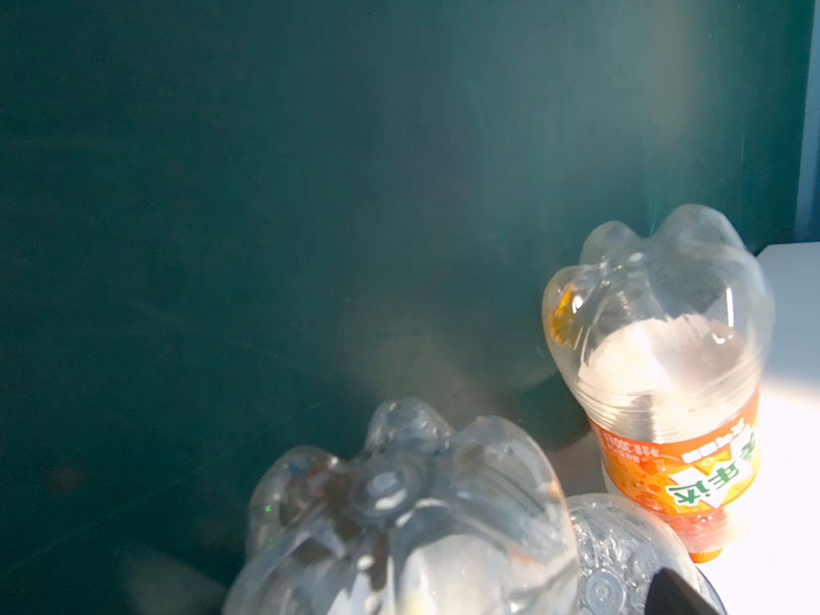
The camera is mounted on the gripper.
Is the arm lined up on the orange-label bottle at (678,477), give or take 0.05 meters?
Answer: no
How far must I push the gripper forward so the fingertips line up with the orange-label bottle at (678,477)?
Answer: Looking down the gripper's axis, the fingertips are behind the orange-label bottle at (678,477) by 0.029 meters.
